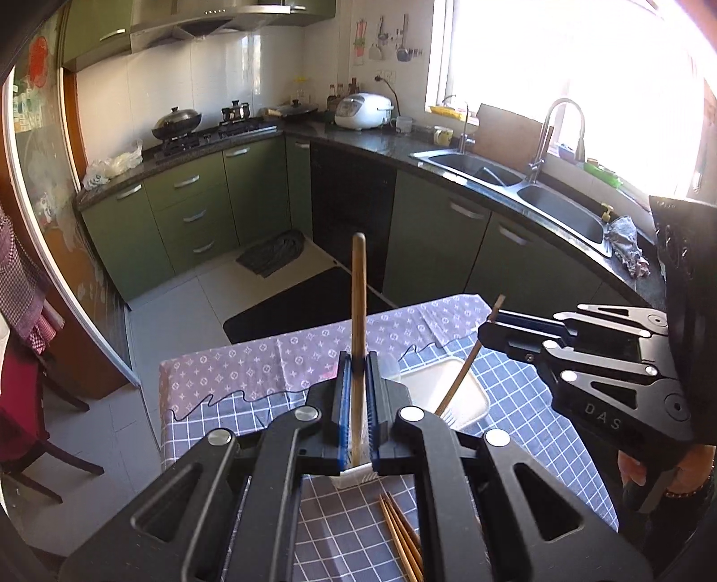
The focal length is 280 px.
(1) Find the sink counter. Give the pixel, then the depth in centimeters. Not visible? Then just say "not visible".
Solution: <529, 188>, 86.7cm
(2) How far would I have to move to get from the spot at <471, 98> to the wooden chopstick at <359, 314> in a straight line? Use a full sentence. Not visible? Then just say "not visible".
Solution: The estimated distance from the wooden chopstick at <359, 314> to the spot at <471, 98> is 156.7cm.
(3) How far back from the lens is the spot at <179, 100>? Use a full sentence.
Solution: The camera's distance to the spot at <179, 100> comes out to 120.5cm.
